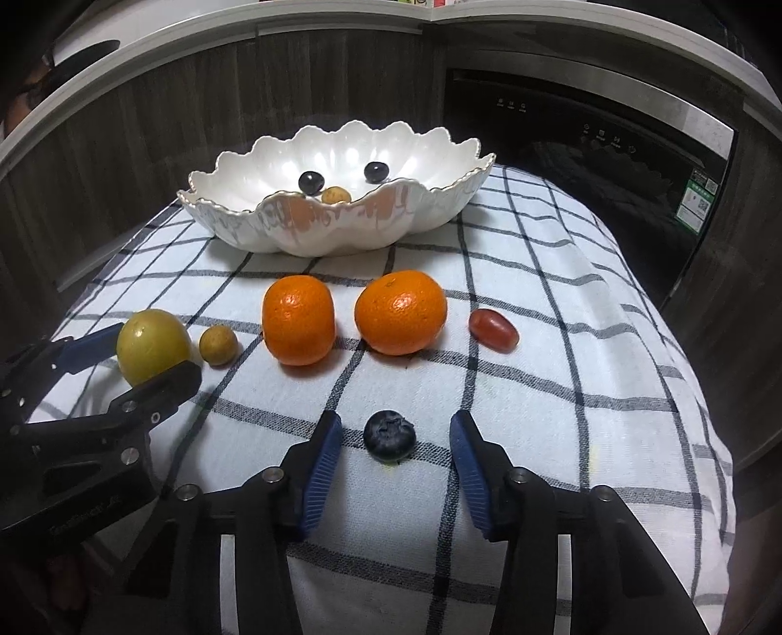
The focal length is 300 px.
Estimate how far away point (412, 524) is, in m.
0.099
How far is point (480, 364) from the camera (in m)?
0.153
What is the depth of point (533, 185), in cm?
33.0
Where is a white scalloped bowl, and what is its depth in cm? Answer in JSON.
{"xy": [250, 201], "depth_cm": 27.5}
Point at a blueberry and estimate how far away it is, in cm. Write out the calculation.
Location: (389, 435)
Edges: (363, 436), (415, 436)
Size in pixels = 415 - 363 = 52 px
Real size ≈ 2.1 cm
Depth = focal length × real size / size in pixels = 300 × 2.1 / 52 = 12.1 cm
